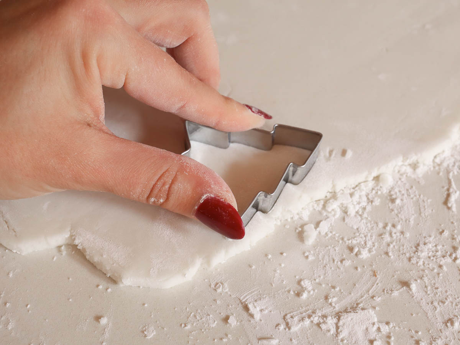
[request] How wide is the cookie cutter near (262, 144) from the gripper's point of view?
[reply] 47 millimetres
